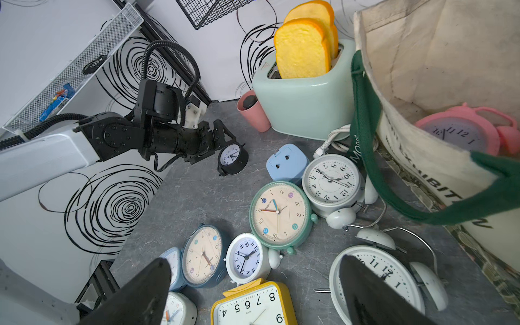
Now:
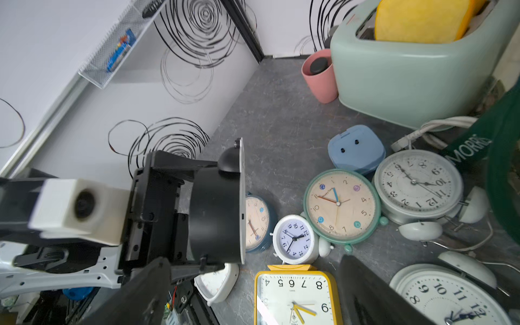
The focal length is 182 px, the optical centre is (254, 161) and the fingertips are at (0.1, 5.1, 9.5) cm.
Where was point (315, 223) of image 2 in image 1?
[261, 235]
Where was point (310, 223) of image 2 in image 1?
[257, 236]
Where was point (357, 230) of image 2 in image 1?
[295, 231]
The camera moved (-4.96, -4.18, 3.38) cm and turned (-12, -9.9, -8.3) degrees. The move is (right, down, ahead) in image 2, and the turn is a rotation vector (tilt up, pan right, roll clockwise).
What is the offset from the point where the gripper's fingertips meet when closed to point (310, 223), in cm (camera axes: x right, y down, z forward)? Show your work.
Same point in image 1: (257, 236)
Lens distortion: small
Without the rotation = (257, 236) rotated by (12, 9.9, 8.3) degrees = (280, 197)
Disparity in x = 280 - 310 = -30 px
Pixels from centre = 280 - 254 = 26 px
Depth = (focal length · move right - pixels from centre · move ahead) / disparity = (182 · (-4.96) - 26 · 3.38) / (-30) = (-902.72 - 87.88) / (-30) = -990.6 / (-30) = 33.0 cm
Right of the camera ≈ 10.2 cm
Down from the camera ≈ 10.4 cm
From the fingertips = (right, down, depth) - fingertips = (10.2, 10.4, 33.0) - (0.1, 5.1, 9.5) = (10.1, 5.3, 23.5) cm
Would closing now pinch that exact spot? no
